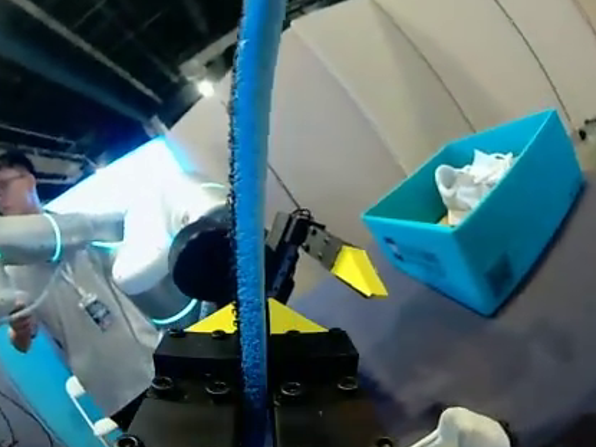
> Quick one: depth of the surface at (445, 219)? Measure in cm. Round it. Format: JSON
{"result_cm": 67}
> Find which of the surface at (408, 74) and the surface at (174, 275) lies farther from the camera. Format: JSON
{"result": "surface at (408, 74)"}
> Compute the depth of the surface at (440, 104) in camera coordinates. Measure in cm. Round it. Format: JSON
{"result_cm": 186}
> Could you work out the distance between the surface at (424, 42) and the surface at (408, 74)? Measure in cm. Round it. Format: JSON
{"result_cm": 33}
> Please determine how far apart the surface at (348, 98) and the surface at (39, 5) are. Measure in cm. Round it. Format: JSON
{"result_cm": 387}
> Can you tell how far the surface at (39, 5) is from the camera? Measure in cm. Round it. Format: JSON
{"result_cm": 189}
